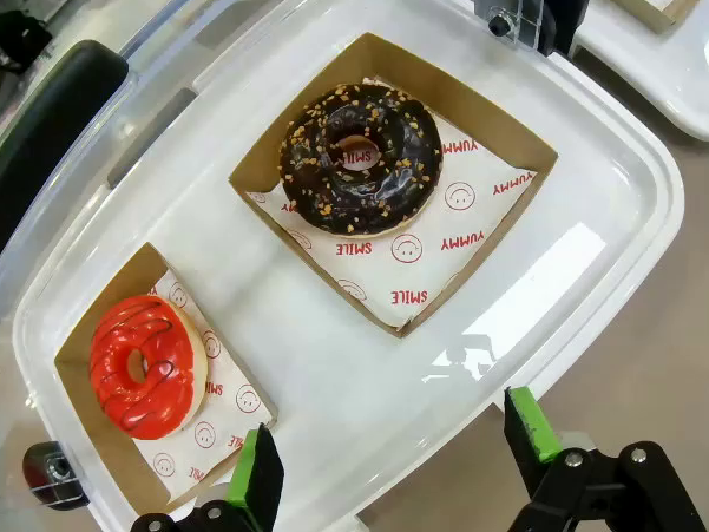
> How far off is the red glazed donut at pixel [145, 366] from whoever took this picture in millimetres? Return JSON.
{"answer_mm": 244}
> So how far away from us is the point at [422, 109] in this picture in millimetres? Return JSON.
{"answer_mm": 226}
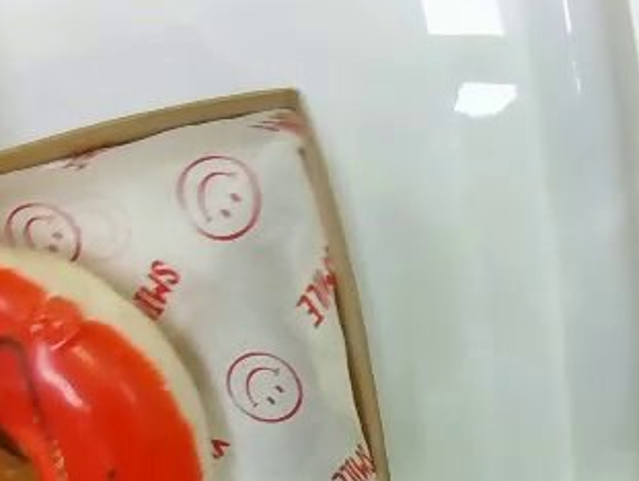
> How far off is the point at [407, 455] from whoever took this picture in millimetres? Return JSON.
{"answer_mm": 165}
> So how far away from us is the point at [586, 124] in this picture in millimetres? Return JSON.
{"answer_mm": 143}
